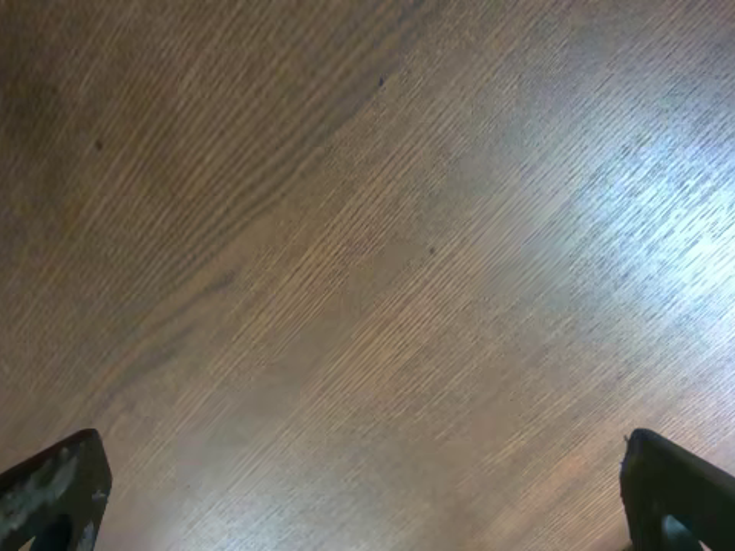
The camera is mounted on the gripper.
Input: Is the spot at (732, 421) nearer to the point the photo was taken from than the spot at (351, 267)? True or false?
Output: False
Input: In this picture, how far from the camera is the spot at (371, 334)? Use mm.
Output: About 257 mm
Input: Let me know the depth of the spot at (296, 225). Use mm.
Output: About 233 mm
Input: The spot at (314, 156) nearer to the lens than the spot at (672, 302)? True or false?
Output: True
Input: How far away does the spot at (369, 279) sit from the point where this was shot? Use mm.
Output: About 245 mm
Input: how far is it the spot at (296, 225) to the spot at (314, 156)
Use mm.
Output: About 33 mm
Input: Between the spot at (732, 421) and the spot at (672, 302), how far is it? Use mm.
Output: About 97 mm
